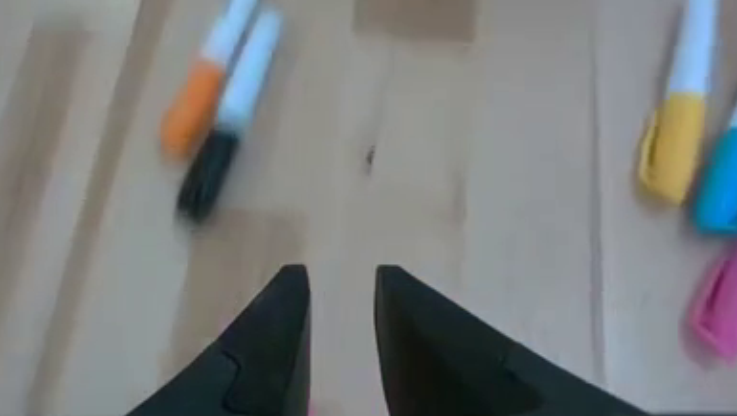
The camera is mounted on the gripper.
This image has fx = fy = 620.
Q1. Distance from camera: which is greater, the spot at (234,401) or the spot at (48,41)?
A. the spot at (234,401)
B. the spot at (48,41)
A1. B

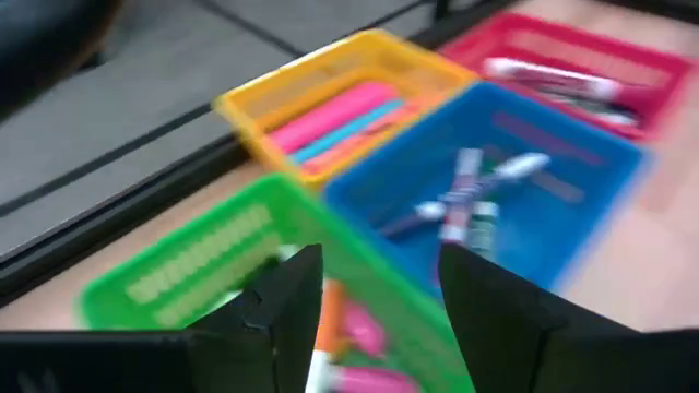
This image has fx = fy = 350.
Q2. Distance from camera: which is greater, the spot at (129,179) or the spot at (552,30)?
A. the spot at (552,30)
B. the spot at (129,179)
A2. B

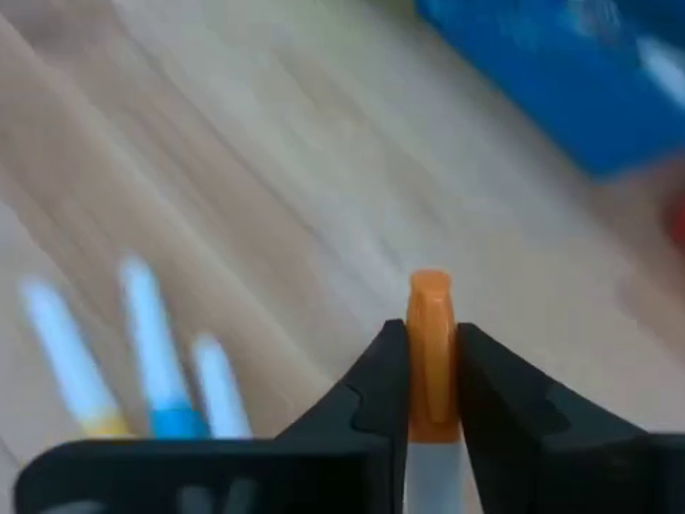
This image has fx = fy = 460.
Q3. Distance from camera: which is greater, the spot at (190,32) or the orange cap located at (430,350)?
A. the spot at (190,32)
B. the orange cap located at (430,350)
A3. A

